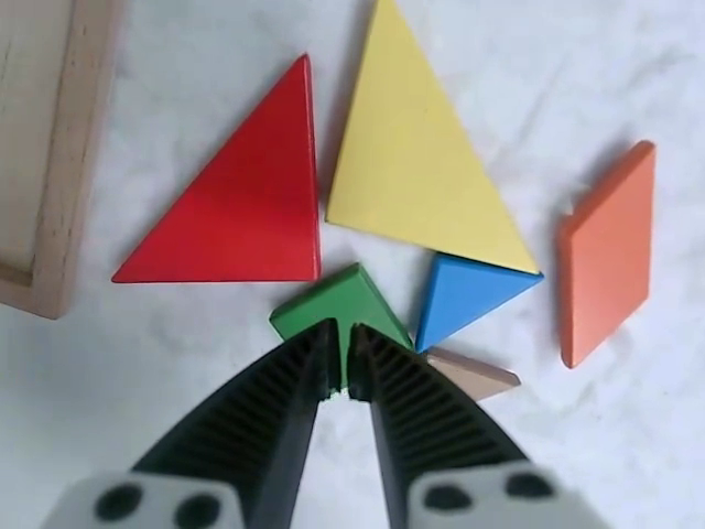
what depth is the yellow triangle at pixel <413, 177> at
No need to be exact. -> 0.15 metres
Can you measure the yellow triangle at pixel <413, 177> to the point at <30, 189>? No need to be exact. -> 0.12 metres
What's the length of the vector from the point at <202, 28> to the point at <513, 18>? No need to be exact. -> 0.09 metres
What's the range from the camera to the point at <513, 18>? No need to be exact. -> 0.14 metres
